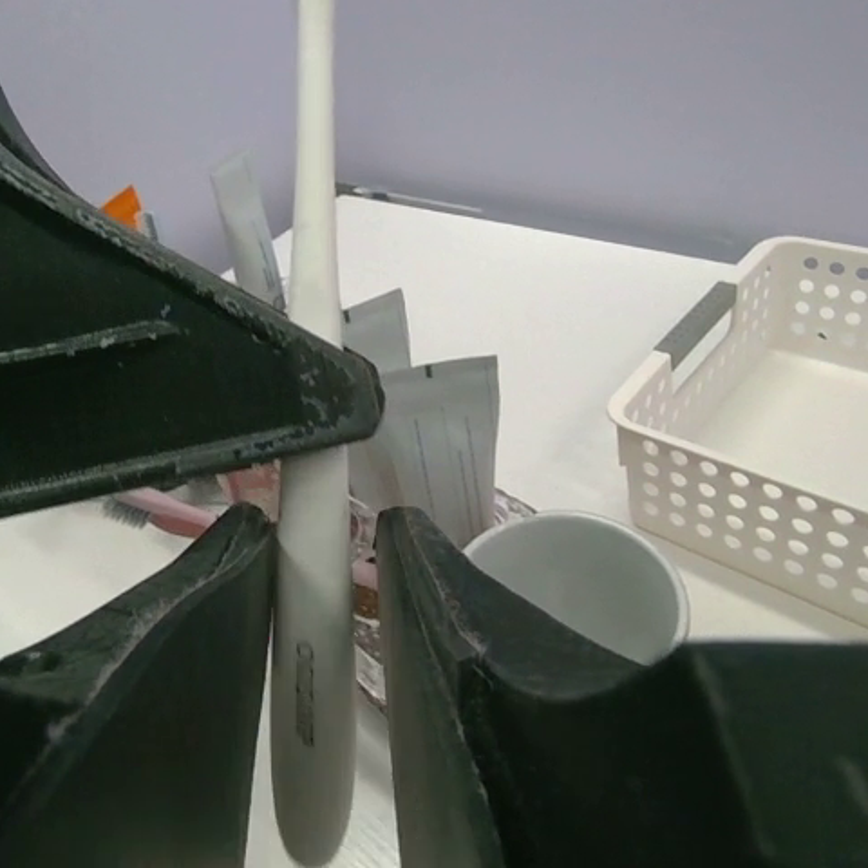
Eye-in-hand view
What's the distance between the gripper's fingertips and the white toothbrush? 5.0 cm
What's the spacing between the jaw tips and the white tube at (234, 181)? 43.2 cm
